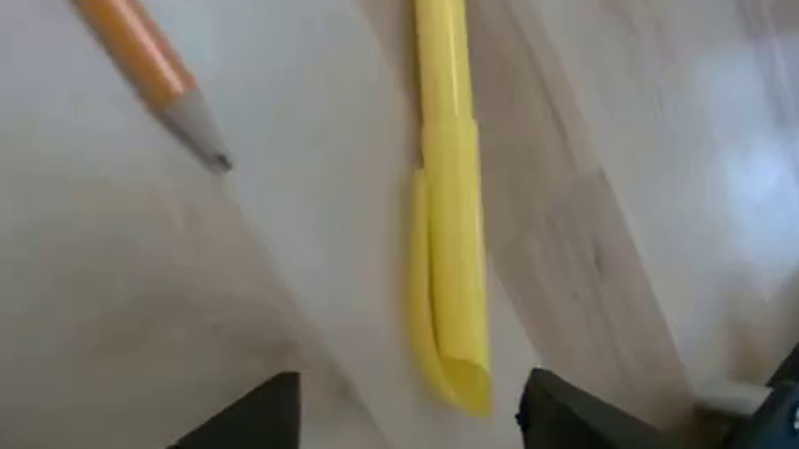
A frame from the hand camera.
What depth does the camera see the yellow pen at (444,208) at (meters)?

0.120

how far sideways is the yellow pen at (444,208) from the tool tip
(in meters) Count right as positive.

0.008

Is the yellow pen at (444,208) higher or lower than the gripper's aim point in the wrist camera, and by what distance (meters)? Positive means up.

0.031

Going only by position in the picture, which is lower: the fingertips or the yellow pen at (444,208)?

the fingertips

